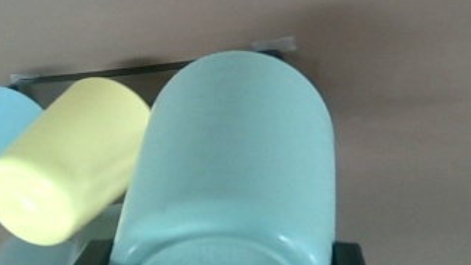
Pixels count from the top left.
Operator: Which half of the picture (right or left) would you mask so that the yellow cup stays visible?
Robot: right
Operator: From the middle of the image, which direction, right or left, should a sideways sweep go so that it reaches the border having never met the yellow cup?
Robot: right
